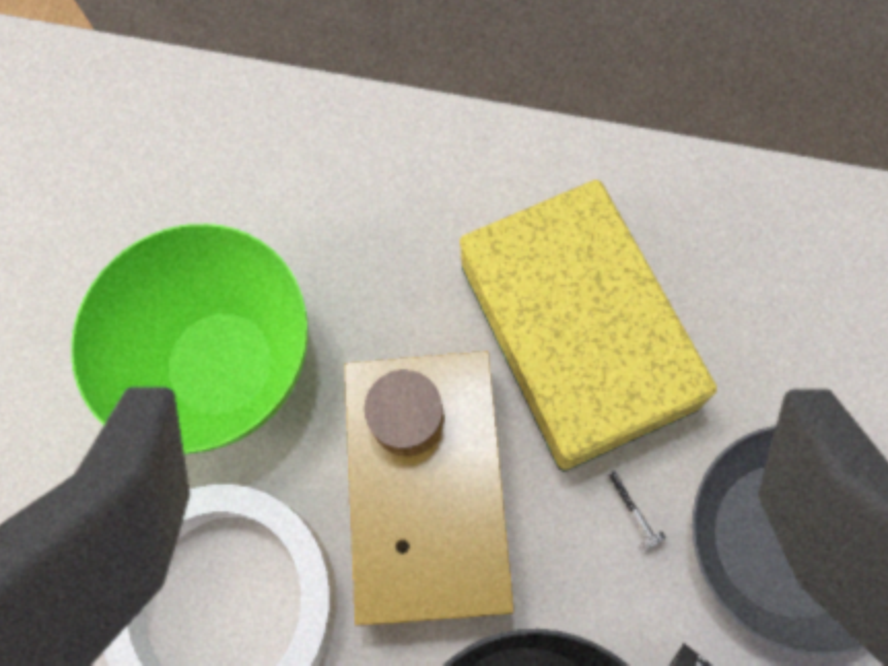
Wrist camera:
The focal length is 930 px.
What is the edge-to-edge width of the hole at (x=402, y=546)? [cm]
~0.6 cm
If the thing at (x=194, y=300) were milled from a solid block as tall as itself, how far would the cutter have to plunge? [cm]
~5.2 cm
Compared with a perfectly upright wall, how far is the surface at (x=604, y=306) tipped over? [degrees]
~90°
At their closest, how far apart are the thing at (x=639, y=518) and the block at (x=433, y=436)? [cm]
~4.9 cm
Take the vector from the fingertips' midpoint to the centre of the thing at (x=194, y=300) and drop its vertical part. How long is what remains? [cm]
~16.0 cm
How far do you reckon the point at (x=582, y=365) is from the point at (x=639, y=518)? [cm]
~7.4 cm
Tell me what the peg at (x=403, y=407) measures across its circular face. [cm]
~3.3 cm
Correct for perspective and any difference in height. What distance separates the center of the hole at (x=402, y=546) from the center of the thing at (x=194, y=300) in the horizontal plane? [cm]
~13.0 cm
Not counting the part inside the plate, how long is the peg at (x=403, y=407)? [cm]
~2.4 cm
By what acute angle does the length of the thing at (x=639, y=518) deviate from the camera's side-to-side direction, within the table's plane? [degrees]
~61°
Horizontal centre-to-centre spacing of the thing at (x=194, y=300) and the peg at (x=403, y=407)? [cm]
~10.2 cm
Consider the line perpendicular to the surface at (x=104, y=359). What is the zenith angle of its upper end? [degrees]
~67°
